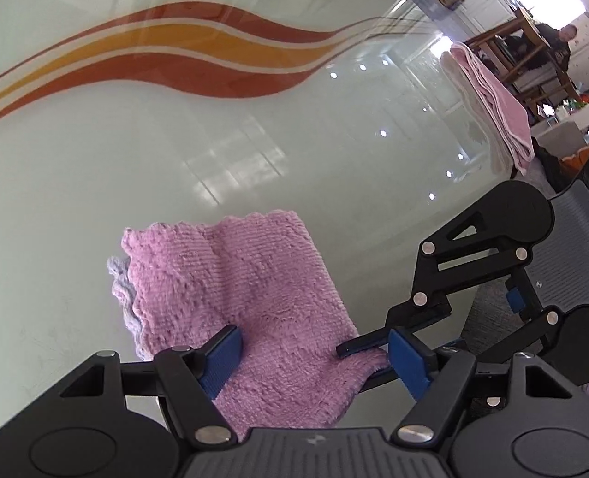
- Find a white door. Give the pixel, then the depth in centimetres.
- There isn't a white door in this view.
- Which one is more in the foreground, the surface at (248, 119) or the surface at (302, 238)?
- the surface at (302, 238)
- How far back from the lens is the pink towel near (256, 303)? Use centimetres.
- about 16.8 centimeters
